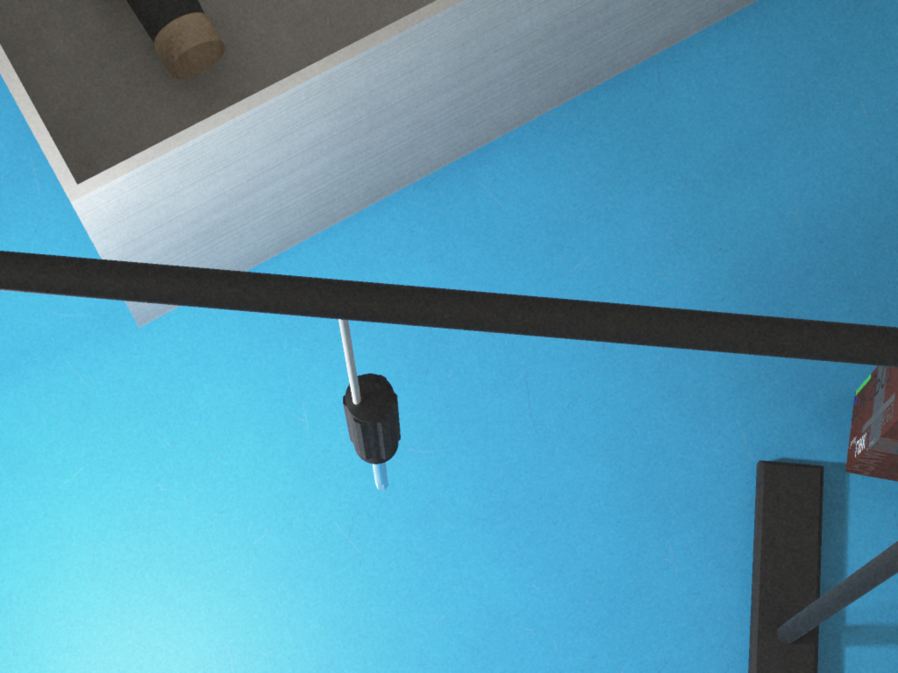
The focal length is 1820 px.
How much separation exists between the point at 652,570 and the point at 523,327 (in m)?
0.470

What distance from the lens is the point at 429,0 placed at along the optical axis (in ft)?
3.028

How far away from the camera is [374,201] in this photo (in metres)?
0.893

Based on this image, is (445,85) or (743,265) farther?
(743,265)

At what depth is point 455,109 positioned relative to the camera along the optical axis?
84.0cm

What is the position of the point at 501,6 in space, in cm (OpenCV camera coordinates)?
(2.2, -13.9, 76.4)

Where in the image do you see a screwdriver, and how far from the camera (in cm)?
[374, 423], 48.6 cm

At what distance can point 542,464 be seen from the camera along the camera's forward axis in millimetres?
858

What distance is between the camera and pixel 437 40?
76.0cm

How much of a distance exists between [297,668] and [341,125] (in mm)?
247

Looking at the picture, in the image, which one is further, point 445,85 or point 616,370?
point 616,370

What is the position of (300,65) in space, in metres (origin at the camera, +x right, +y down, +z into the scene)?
(-0.074, -0.136, 0.912)

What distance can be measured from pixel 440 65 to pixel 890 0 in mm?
275

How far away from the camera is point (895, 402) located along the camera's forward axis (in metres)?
0.769

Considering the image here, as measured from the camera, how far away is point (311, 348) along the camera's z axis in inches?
34.39

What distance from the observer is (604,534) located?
84.8 cm

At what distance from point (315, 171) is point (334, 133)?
0.032m
